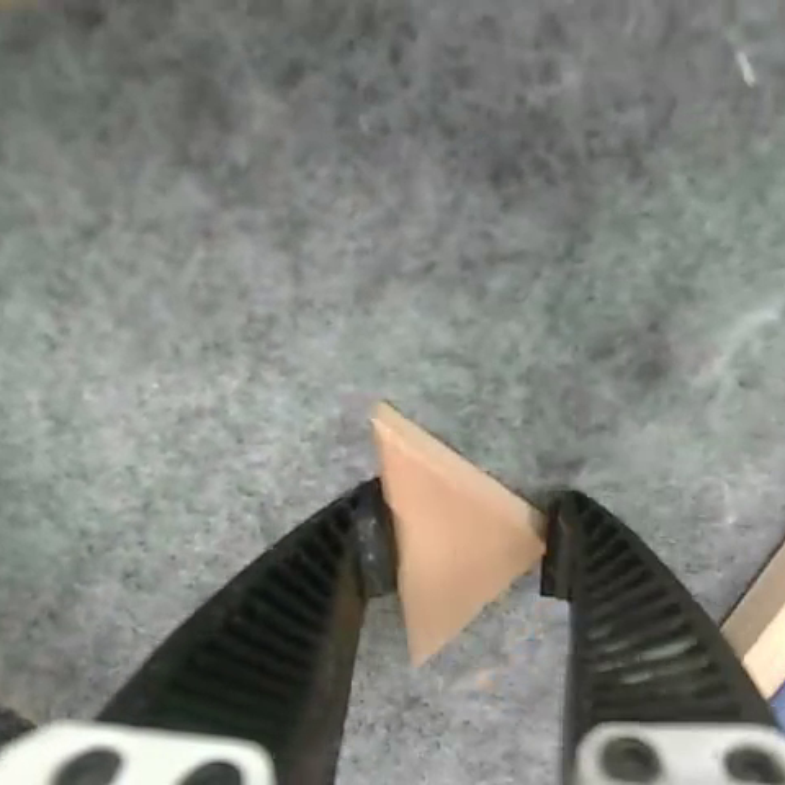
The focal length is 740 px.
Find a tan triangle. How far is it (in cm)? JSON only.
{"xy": [465, 532], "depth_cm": 12.1}
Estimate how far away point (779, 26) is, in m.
0.100
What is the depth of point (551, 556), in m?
0.118
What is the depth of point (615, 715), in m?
0.080
